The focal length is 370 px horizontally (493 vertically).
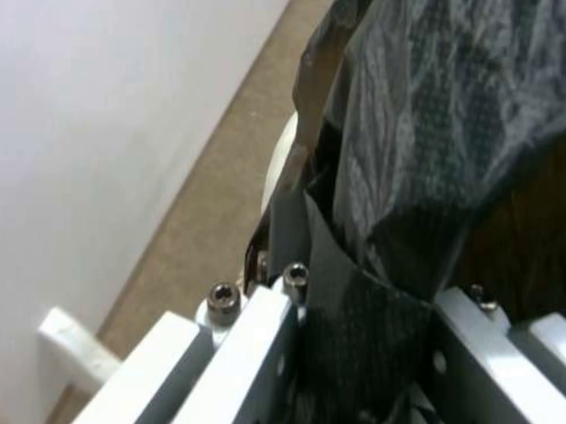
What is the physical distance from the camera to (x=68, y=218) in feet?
1.33

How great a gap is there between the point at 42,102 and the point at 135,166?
0.490ft

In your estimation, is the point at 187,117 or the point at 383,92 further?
the point at 187,117

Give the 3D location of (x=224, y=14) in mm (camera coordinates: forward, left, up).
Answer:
(651, 103, 264)

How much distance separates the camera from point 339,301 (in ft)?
0.27

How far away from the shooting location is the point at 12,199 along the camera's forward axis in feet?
1.13

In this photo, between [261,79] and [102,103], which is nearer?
[102,103]

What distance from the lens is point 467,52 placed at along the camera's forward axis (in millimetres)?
70

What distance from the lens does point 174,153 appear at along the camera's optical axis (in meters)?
0.57

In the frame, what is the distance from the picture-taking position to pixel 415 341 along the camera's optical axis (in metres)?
0.08

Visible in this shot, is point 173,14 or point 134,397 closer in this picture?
point 134,397

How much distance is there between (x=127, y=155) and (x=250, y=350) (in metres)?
0.45

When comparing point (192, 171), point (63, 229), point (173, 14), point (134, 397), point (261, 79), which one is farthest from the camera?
point (261, 79)

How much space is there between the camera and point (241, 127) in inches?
27.94

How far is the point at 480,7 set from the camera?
0.07 meters

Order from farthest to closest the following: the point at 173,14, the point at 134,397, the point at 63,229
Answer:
the point at 173,14 → the point at 63,229 → the point at 134,397

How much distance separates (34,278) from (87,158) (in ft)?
0.35

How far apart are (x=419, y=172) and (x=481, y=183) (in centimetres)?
1.1

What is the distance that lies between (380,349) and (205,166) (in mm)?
603

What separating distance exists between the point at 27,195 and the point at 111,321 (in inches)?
7.63

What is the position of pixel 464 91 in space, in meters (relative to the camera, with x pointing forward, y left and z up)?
(0.068, -0.034, 0.017)

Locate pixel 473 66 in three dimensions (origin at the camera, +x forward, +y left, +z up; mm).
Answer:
(69, -36, 21)

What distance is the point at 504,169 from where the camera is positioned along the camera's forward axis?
0.07 meters
